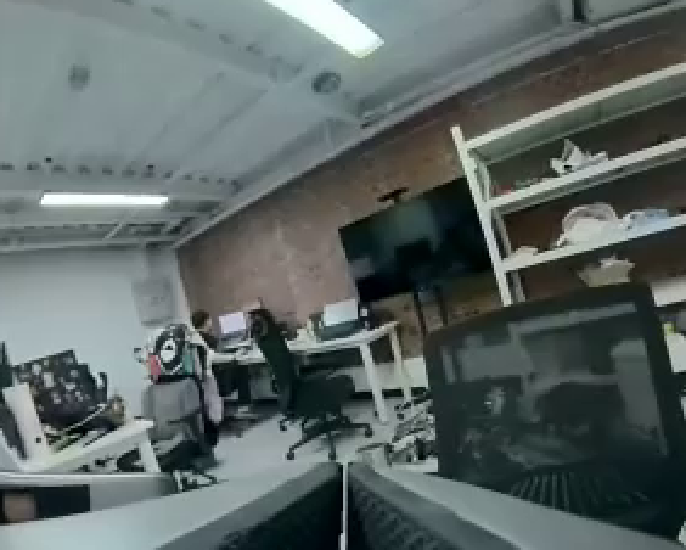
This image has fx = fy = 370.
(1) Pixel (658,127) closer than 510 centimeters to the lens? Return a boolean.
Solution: True
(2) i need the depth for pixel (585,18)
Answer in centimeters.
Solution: 229.3 centimeters
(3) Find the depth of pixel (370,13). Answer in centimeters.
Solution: 235.0 centimeters
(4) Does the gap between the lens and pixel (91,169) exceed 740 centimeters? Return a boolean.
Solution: False
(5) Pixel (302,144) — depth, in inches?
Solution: 160.3 inches
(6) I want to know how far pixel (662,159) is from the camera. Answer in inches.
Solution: 80.3 inches
